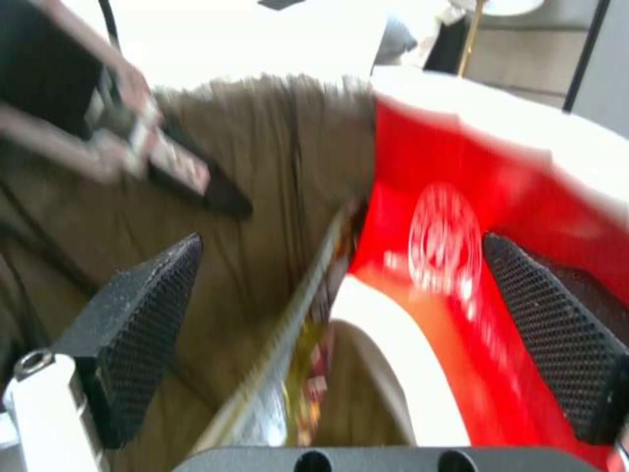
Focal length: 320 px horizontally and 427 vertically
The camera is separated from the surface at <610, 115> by eighty-two centimetres.
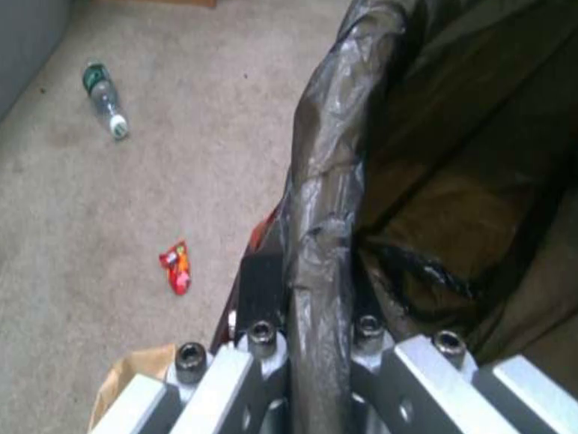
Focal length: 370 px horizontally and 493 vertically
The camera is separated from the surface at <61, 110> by eighty-one centimetres.
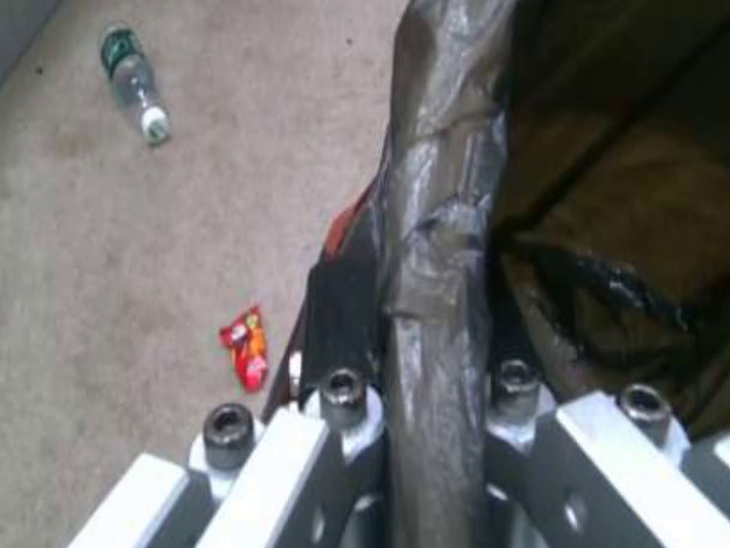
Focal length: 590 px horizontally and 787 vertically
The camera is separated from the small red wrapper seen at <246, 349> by sixty-two centimetres.
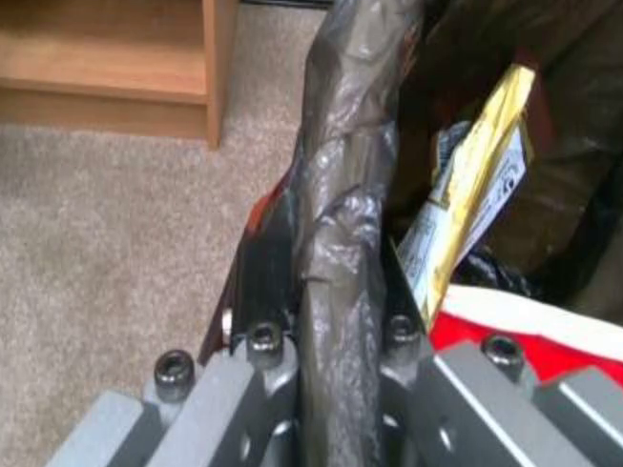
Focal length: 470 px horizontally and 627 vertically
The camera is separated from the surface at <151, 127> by sixty-seven centimetres.
